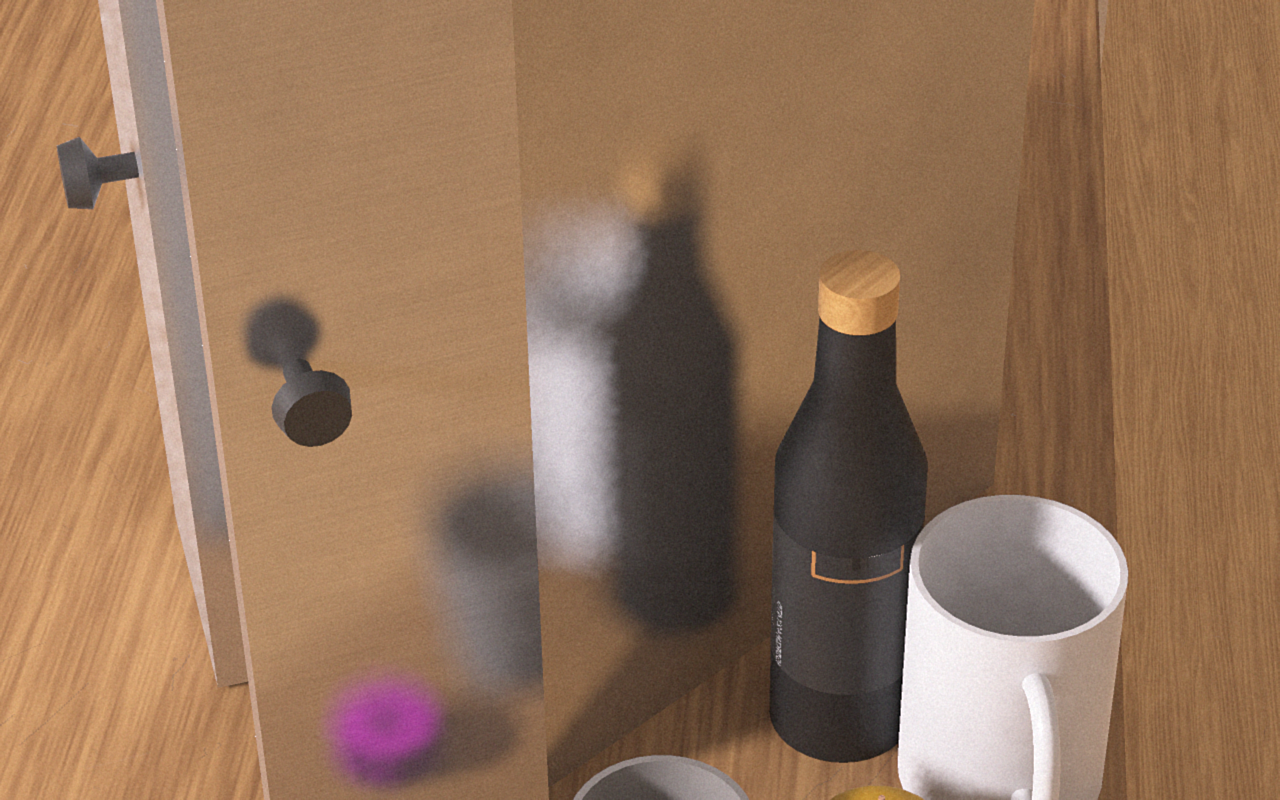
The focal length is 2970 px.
**Question:** Looking at this photo, is the surface at [1211, 653] farther from the camera than the bottle at [846, 527]? Yes or no?
**Answer:** Yes.

**Question:** Quick one: depth of the surface at [353, 751]?
**Answer:** I'd say 115.1 centimetres.

**Question:** Depth of the surface at [1192, 393] from the viewer?
**Answer:** 237.8 centimetres.

